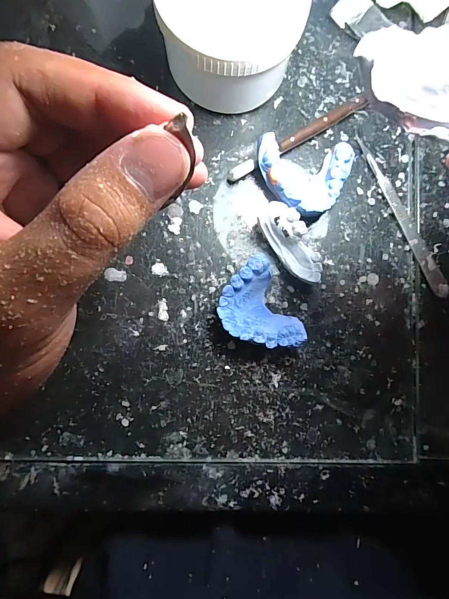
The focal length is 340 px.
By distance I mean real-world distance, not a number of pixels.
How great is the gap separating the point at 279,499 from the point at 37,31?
0.385 metres

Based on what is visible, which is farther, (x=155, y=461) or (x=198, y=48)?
(x=155, y=461)

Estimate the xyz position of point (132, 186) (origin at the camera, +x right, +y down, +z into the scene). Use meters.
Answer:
(-0.027, -0.033, 0.098)

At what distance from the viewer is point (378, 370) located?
25.1 centimetres

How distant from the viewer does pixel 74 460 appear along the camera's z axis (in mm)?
241

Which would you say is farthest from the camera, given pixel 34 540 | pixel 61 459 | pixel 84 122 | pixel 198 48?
pixel 34 540

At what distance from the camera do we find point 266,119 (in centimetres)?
25.7

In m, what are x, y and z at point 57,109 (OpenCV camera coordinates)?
(-0.050, -0.057, 0.102)

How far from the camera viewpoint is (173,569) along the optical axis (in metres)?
0.241

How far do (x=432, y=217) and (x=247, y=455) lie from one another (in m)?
0.228

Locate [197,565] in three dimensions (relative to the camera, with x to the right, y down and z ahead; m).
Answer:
(-0.018, 0.184, 0.244)

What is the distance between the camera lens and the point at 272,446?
0.246 m

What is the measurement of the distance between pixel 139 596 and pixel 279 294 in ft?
0.710

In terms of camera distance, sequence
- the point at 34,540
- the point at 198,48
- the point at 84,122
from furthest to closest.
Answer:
1. the point at 34,540
2. the point at 198,48
3. the point at 84,122

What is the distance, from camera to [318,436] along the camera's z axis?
0.806 feet

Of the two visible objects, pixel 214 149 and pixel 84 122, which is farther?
pixel 214 149

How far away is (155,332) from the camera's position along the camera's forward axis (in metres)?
0.245

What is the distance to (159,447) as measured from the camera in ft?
0.794

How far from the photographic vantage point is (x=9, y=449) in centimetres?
23.8

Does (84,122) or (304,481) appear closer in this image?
(84,122)

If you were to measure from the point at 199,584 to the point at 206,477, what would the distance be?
6.5 cm

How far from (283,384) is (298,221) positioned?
0.116m

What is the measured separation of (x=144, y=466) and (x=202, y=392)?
0.210ft
